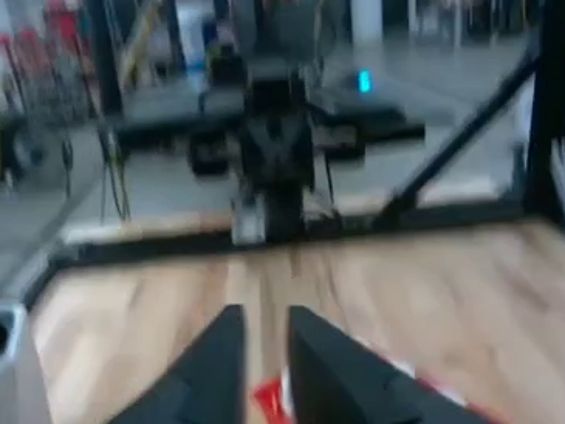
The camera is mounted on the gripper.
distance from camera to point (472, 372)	49.7 centimeters
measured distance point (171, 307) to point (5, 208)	394.6 centimeters
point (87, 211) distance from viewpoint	364.3 centimeters
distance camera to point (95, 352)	56.6 centimeters
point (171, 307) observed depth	64.8 centimeters
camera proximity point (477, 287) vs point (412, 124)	Point (477, 287)
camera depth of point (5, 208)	394.3 centimeters
